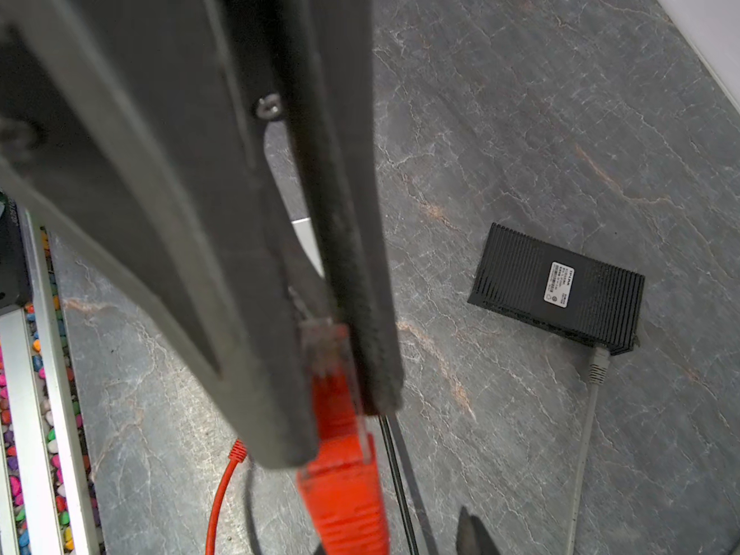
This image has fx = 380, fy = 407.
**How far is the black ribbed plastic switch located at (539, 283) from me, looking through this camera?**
roughly 32.5 cm

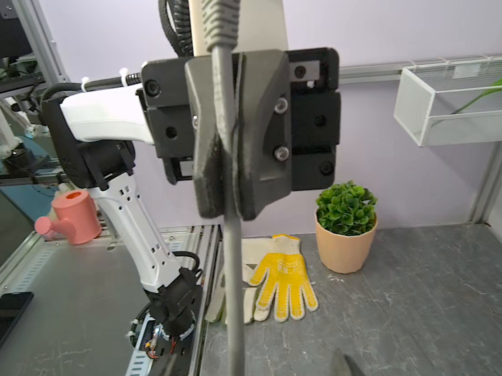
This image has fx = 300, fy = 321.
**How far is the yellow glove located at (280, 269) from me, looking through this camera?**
roughly 72.8 cm

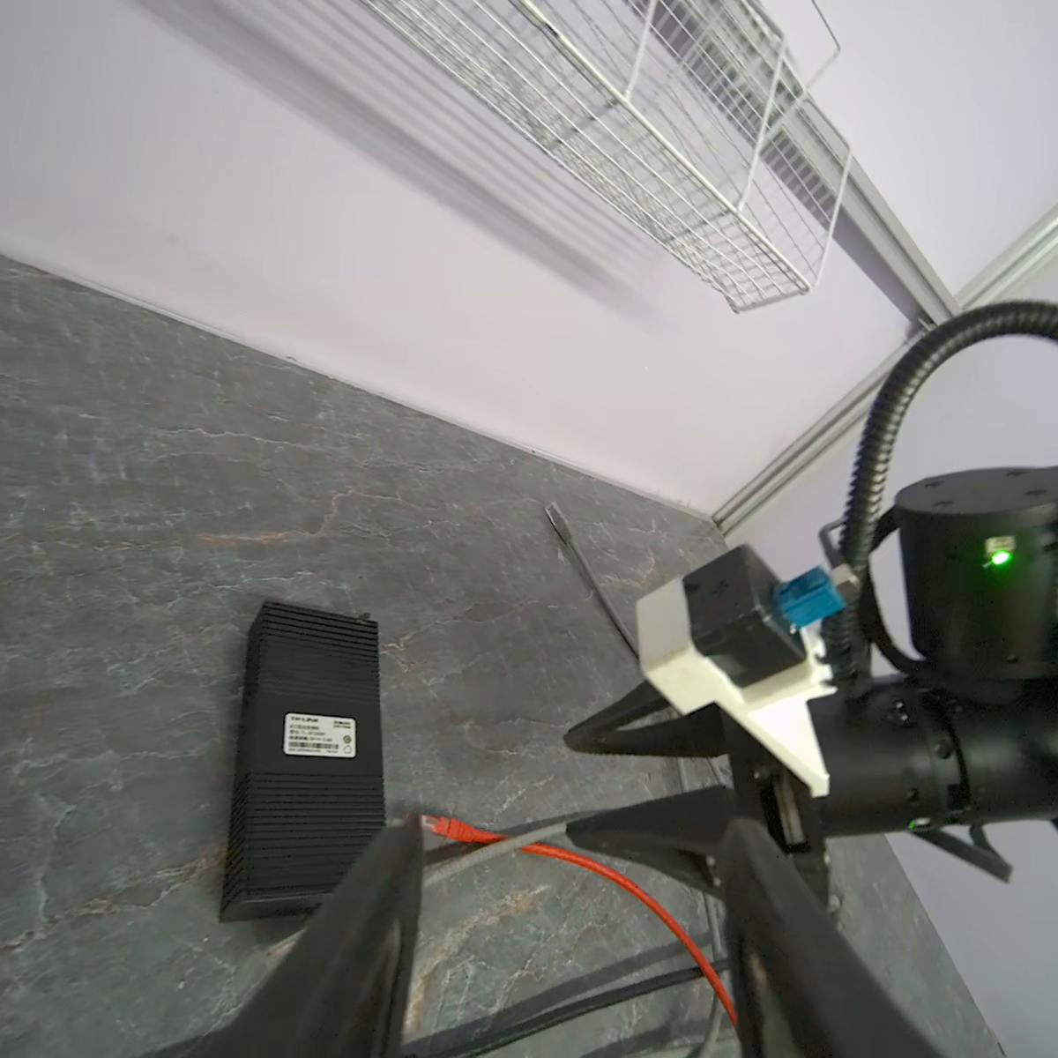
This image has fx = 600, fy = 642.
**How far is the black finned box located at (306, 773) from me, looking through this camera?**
roughly 28.9 cm

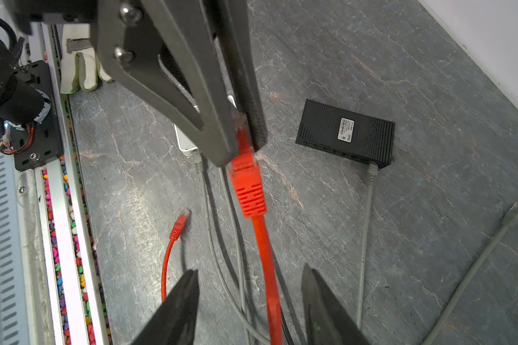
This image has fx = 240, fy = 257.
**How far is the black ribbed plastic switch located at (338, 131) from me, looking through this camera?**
roughly 36.3 cm

